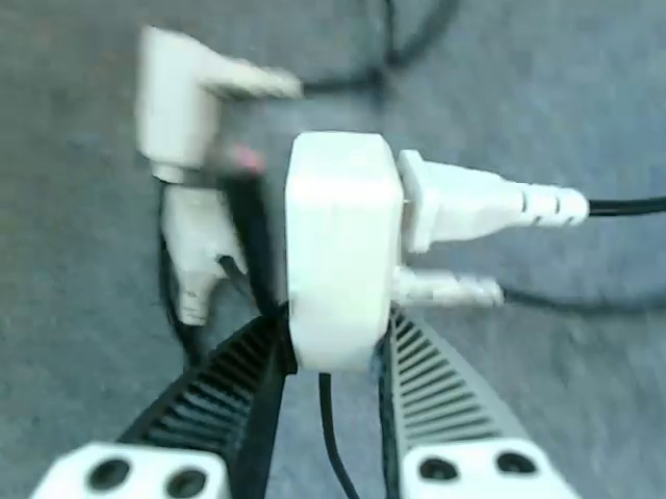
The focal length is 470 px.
- i need the depth for the white socket block at pixel <338, 244>
(Unit: mm) Reply in plain English.
- Roughly 104 mm.
- Give me the depth of the angled white plug at pixel <182, 99>. (Unit: mm) Reply in plain English.
- The depth is 188 mm.
- How much further from the lens than the white straight plug at pixel <479, 203> is the spot at pixel <33, 402>, in mm? Reply in plain English.
- 128 mm.
- Which is at a greater distance from the camera, the spot at pixel <404, 85> or the spot at pixel <79, 119>? Reply in plain English.
- The farther one is the spot at pixel <79, 119>.
- What's the distance to the spot at pixel <54, 361> from the camera position, in mm? Reply in plain English.
- Roughly 248 mm from the viewpoint.
- Is the camera more than 300 mm away from the spot at pixel <445, 124>?
- No.
